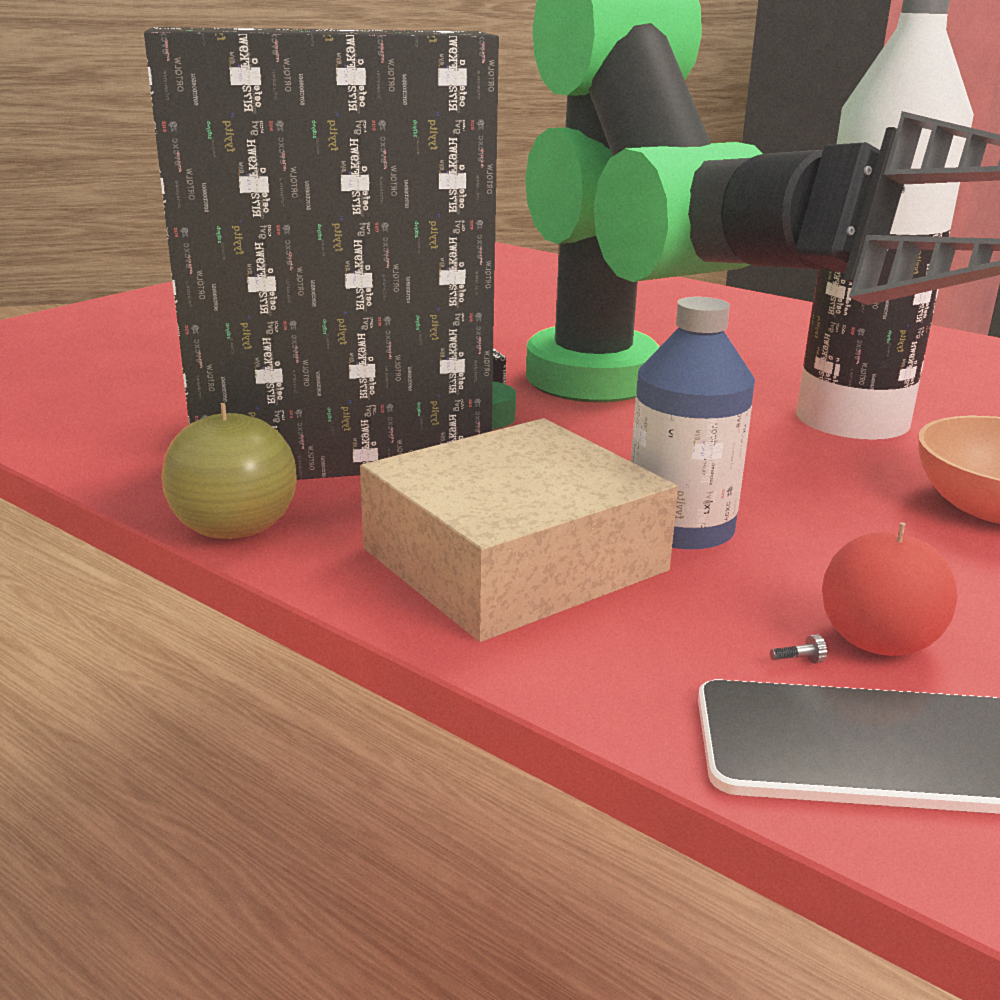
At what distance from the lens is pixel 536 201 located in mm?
855

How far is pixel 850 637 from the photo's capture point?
0.539m

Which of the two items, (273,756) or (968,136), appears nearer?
(968,136)

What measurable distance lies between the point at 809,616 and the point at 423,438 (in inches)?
11.37

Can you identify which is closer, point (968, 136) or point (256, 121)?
point (968, 136)

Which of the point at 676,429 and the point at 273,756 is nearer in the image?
the point at 676,429

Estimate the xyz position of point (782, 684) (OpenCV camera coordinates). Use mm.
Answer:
(135, 88, 511)

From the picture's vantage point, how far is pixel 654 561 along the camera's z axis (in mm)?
613

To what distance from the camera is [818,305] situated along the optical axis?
2.646 feet

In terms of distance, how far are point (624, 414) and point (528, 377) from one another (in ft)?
0.326

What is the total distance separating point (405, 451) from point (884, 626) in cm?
34.5

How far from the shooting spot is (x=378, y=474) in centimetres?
60.5

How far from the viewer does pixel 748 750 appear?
46.7 cm

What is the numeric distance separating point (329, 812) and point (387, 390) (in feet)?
2.653

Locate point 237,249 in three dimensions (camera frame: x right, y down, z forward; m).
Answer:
(-0.161, -0.153, 0.653)

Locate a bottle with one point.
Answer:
(696, 421)

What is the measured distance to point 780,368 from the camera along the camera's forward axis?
96.2 cm

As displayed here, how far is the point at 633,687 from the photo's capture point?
0.521m
